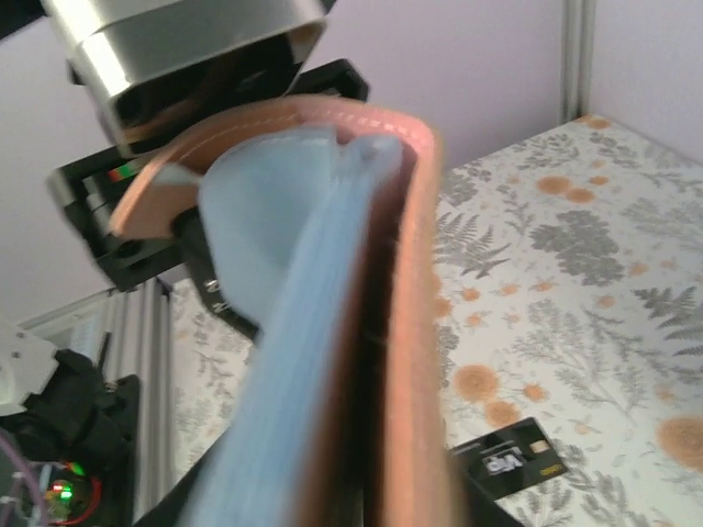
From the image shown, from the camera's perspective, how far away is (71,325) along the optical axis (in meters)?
0.698

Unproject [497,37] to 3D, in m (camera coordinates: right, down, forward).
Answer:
(0.204, -0.318, 0.678)

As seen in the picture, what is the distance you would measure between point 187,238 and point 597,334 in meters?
0.456

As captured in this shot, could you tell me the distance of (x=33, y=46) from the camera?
51.7 centimetres

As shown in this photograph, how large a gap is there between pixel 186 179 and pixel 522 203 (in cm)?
59.4

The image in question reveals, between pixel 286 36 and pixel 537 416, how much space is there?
0.422 m

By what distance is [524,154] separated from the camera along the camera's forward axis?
0.720 metres

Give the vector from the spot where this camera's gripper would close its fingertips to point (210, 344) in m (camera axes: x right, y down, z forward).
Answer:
(-0.179, 0.070, 0.503)

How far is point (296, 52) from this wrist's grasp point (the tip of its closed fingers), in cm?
8.2

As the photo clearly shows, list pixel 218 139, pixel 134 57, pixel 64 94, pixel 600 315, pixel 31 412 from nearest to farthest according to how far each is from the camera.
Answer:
pixel 134 57
pixel 218 139
pixel 31 412
pixel 600 315
pixel 64 94

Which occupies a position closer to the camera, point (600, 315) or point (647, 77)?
point (600, 315)

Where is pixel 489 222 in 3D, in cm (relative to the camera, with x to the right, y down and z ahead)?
(18.0, -5.4, 63.2)

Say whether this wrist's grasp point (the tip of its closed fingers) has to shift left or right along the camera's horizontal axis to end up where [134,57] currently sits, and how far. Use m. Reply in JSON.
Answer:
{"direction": "left", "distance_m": 0.034}

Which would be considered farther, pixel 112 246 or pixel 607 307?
pixel 607 307

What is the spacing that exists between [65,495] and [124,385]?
0.141m

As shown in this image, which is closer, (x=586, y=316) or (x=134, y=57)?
(x=134, y=57)

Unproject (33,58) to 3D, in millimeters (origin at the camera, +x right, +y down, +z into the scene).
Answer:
(-371, -239, 524)

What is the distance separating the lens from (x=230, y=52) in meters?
0.085

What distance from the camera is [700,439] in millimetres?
385

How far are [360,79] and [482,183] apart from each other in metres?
0.572

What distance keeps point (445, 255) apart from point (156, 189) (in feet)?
1.712

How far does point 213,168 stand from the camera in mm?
113

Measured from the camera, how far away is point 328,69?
15.0cm

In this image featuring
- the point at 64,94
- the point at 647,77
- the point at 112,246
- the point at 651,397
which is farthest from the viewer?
the point at 647,77

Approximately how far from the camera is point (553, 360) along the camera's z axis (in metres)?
0.465

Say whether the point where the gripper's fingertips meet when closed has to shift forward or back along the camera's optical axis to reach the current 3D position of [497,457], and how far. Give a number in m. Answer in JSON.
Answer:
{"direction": "back", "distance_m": 0.019}

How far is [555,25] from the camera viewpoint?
694mm
